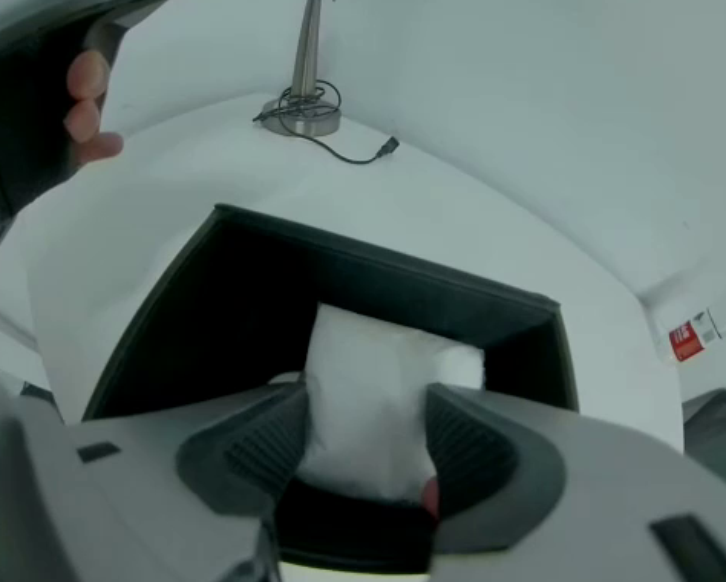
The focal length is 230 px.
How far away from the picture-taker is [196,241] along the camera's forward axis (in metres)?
0.097

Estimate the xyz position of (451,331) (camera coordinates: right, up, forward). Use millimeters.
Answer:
(51, -24, 130)

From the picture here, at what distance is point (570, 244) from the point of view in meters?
0.327

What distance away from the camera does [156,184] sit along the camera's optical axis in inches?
9.10

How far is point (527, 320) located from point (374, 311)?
8.7 cm

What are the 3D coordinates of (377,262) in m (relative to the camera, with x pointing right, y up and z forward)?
(0.007, 0.013, 0.109)

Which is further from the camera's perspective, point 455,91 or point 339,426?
point 455,91

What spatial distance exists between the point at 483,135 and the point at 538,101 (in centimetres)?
10.9

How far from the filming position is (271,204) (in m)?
0.246

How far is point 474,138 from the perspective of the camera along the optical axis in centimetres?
33.8

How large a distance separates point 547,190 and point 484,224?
0.173 metres

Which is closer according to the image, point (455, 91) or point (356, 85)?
point (455, 91)

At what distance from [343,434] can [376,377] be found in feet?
0.101

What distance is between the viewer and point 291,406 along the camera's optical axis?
0.291 feet

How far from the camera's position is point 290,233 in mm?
108

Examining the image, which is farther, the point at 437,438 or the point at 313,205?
the point at 313,205

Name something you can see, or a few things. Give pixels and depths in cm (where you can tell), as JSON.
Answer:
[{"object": "box", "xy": [251, 296]}, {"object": "tissue pack", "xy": [365, 379], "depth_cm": 10.4}]

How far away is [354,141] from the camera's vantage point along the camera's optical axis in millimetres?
360
